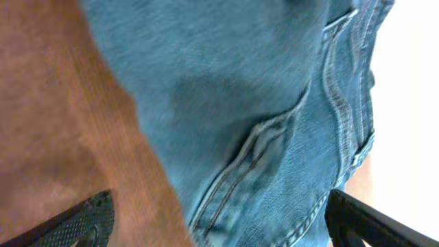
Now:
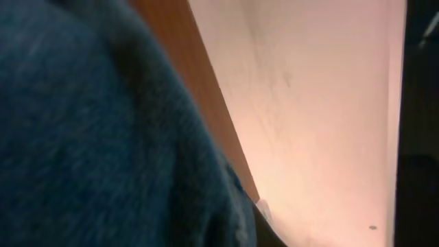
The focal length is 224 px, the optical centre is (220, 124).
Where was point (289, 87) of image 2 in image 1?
out of view
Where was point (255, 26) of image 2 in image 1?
out of view
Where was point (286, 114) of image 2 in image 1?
out of view
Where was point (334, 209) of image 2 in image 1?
out of view
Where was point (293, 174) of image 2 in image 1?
out of view
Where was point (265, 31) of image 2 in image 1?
out of view
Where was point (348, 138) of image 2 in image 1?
out of view
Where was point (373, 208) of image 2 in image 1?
out of view
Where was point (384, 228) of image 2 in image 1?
out of view
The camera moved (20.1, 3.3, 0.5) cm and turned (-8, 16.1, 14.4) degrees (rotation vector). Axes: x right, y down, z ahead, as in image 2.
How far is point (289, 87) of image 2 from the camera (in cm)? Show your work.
Same point in image 1: out of view, so can't triangulate
Depth by eye: about 51.6 cm
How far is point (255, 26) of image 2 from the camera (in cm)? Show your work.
Same point in image 1: out of view, so can't triangulate
Depth by eye: about 46.7 cm
